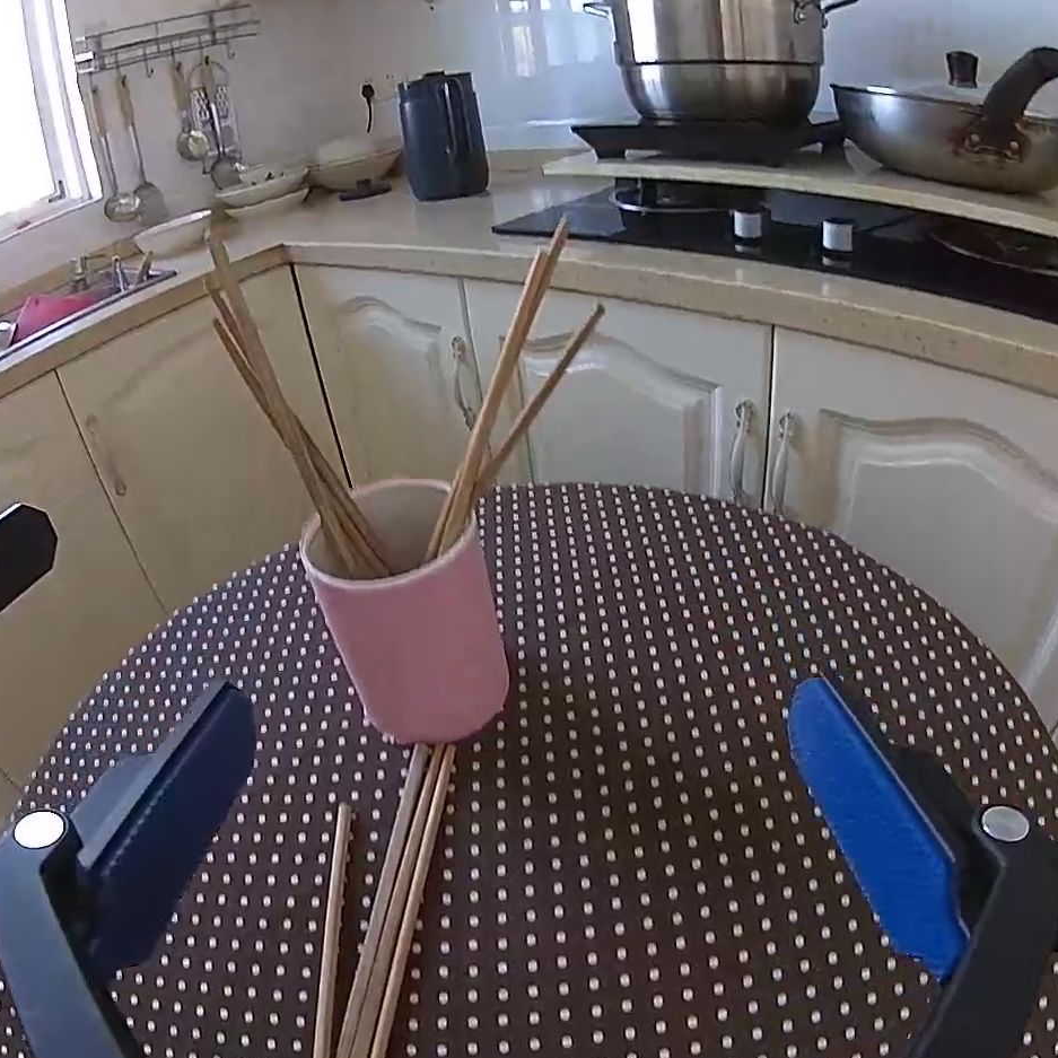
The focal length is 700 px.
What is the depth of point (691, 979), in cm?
21.8
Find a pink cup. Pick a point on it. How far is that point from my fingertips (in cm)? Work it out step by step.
Where the fingertips would meet: at (527, 679), depth ≈ 12.9 cm
Pink cup: at (420, 646), depth ≈ 30.0 cm
Forward = object depth − fingertip depth = 30.0 − 12.9 = 17.1 cm
Right of the fingertips ≈ -4.6 cm
Down from the fingertips ≈ 3.3 cm
Distance = √(forward² + right² + down²) = √(17.1² + (-4.6)² + 3.3²) = 18.0 cm
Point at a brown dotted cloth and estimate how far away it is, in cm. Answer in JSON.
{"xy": [659, 997], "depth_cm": 21.5}
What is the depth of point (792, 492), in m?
0.680
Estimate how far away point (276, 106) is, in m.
1.471
